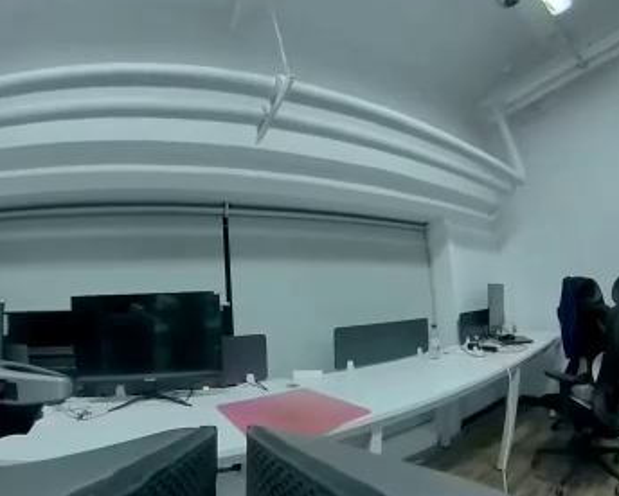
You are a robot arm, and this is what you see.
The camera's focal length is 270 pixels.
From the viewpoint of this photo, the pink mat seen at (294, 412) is 0.86m away.
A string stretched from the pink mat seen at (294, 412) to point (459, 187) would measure 2.31m.
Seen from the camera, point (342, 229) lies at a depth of 2.03m.
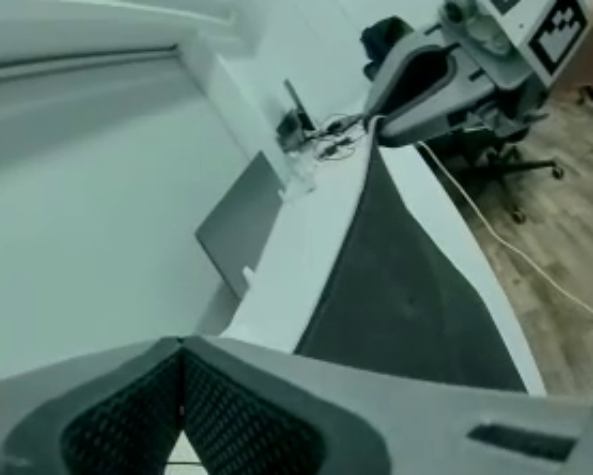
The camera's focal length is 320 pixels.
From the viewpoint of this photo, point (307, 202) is 1.34m away.
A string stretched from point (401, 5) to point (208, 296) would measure 2.46m.
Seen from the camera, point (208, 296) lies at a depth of 1.19m.
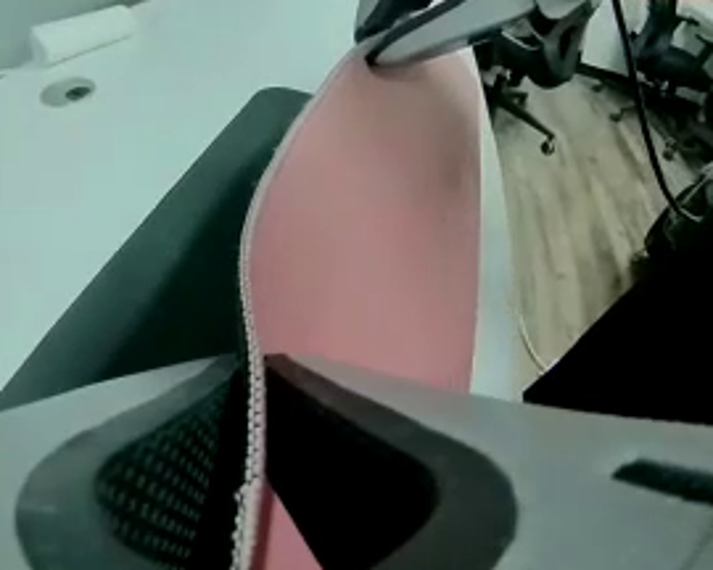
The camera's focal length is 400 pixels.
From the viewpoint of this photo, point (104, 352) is 0.21m away.
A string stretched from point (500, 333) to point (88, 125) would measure 0.41m.
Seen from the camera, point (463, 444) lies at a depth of 0.08m.
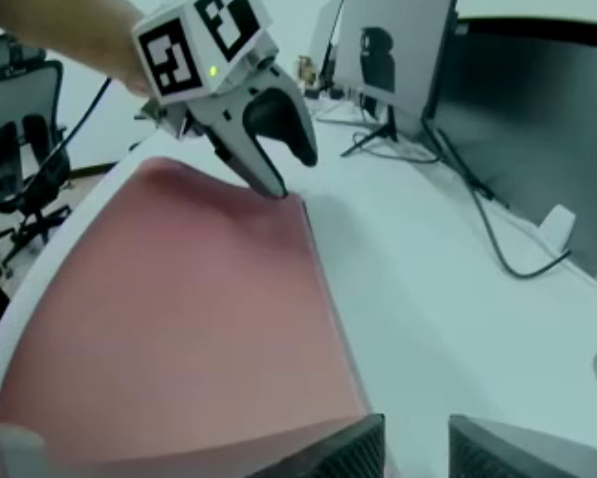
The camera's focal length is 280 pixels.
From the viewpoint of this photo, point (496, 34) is 0.31m away.
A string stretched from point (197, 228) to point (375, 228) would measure 0.18m.
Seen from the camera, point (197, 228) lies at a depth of 0.29m.
